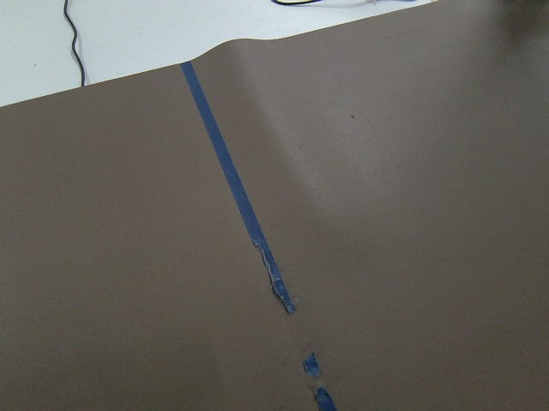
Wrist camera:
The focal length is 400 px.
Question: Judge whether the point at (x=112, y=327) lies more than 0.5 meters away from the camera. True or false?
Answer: False

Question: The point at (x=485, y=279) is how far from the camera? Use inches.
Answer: 11.3 inches

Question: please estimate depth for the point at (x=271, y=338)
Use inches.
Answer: 10.4 inches

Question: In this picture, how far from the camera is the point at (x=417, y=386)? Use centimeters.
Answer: 25.1 centimeters

